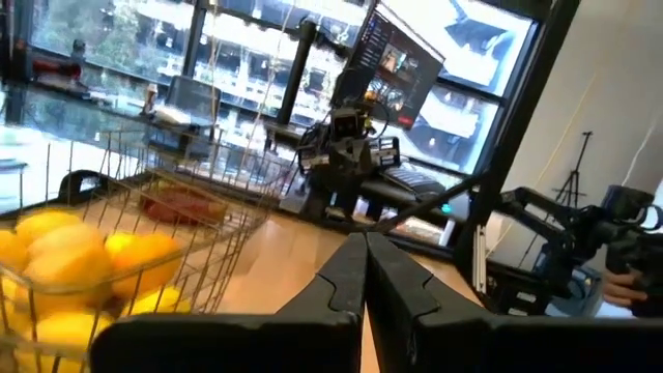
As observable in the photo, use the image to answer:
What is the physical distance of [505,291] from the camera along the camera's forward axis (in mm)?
801

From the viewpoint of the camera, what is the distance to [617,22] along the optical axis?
318.7cm

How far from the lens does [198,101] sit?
2.938 meters

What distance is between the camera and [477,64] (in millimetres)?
3339

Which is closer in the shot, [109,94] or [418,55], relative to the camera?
[418,55]

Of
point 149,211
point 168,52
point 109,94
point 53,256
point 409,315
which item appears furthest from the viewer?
point 168,52

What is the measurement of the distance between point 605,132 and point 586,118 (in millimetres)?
220

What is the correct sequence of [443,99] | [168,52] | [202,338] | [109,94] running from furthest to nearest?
[443,99] → [168,52] → [109,94] → [202,338]

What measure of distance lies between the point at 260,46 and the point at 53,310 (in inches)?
125.75

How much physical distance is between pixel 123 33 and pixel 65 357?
3477 millimetres

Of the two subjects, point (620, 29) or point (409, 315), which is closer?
point (409, 315)

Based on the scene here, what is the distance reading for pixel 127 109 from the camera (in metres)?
2.345

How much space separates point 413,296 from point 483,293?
708mm

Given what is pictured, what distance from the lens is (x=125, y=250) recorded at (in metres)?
0.350

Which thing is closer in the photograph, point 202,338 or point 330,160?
point 202,338

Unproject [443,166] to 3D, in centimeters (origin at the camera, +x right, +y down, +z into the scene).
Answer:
(118.5, -24.8, 363.7)

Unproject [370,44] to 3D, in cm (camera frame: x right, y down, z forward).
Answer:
(11.8, -48.0, 110.4)

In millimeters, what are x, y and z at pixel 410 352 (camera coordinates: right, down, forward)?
(15, 33, 66)

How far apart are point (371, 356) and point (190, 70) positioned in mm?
3282

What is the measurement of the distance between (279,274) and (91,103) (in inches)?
93.71

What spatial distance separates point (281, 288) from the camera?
47.3 cm

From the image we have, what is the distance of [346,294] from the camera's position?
65mm

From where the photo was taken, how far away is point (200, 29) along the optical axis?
301.3 centimetres
